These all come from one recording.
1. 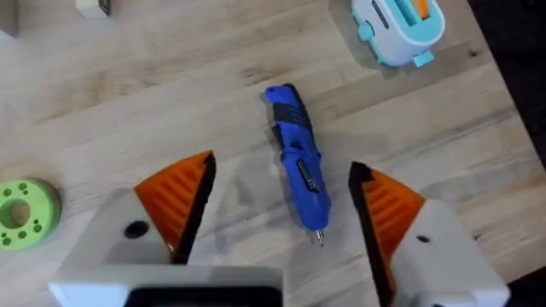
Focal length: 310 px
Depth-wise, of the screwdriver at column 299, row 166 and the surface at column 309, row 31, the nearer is the screwdriver at column 299, row 166.
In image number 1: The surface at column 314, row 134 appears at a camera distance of 0.454 metres.
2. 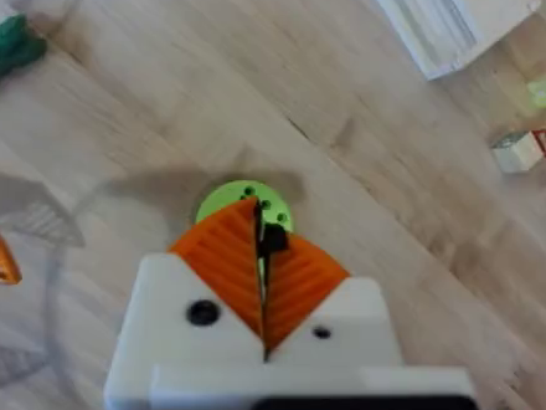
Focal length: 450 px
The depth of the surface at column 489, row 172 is 0.488 metres.
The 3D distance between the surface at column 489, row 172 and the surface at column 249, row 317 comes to 0.445 metres.
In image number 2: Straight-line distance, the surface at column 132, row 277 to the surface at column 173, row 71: 0.186 metres.
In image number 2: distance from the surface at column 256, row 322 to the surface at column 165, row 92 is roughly 0.322 metres
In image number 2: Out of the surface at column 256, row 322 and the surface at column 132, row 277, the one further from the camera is the surface at column 132, row 277.
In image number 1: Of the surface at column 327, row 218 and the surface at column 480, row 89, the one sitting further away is the surface at column 480, row 89.
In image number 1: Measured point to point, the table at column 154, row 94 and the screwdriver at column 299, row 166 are 0.230 metres apart.
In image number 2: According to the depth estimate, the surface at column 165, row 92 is 0.396 metres from the camera.
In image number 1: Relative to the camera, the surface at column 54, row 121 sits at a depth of 0.429 metres.
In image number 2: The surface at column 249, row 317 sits 0.115 metres from the camera.
